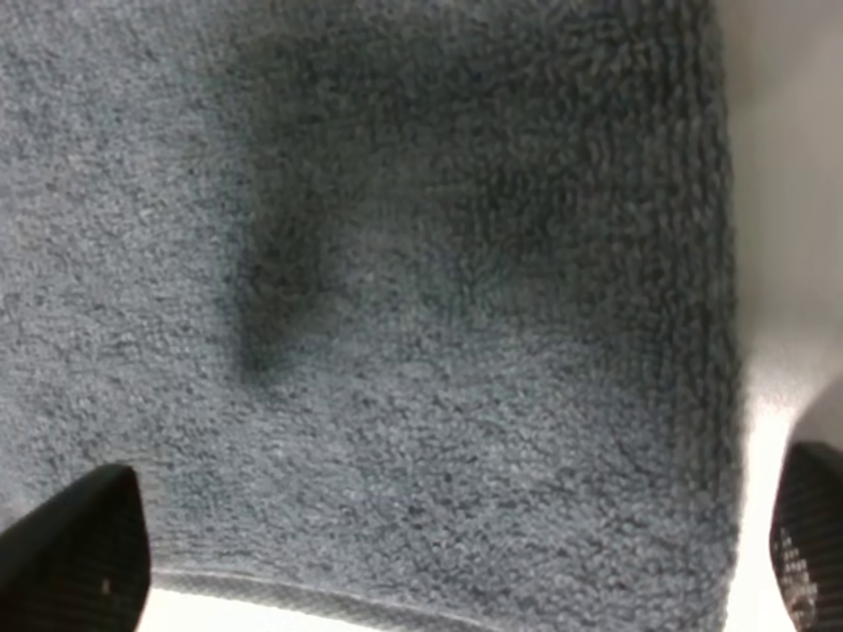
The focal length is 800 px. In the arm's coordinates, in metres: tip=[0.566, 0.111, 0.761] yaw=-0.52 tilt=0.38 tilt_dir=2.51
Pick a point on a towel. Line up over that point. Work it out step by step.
Towel: pixel (397, 331)
Spot straight below the gripper: (478, 471)
Gap right in the picture ≈ -0.015 m
Gap up in the picture ≈ 0.022 m
Picture right, in the arm's axes = (cos(yaw), sin(yaw)) = (cos(-0.52), sin(-0.52)) = (0.868, -0.497)
Picture up, in the arm's axes = (-sin(yaw), cos(yaw)) = (0.497, 0.868)
Move = gap right * picture right + gap up * picture up = -0.015 * (0.868, -0.497) + 0.022 * (0.497, 0.868) = (-0.002, 0.027) m
Goal = tip + move = (0.566, 0.111) + (-0.002, 0.027) = (0.564, 0.138) m
Distance to move = sqrt((-0.002)^2 + 0.027^2) = 0.027 m
Already lined up (within 0.02 m)? 0.027 >= 0.02, so no
